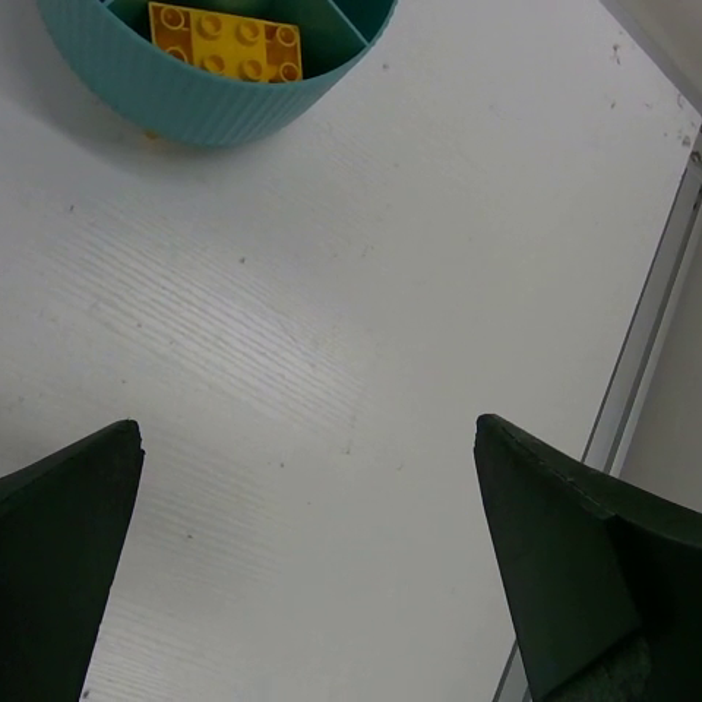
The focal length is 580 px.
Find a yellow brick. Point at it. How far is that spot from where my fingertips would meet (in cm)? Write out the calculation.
Where the fingertips would meet: at (307, 430), depth ≈ 14.9 cm
Yellow brick: at (223, 40), depth ≈ 23.4 cm
Ahead = object depth - fingertip depth = 23.4 - 14.9 = 8.5 cm
Right of the fingertips ≈ -3.8 cm
Down from the fingertips ≈ -14.8 cm
Straight-line distance = √(ahead² + right² + down²) = √(8.5² + (-3.8)² + (-14.8)²) = 17.5 cm
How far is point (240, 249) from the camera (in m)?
0.311
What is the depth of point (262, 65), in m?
0.237
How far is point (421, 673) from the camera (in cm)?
35.9
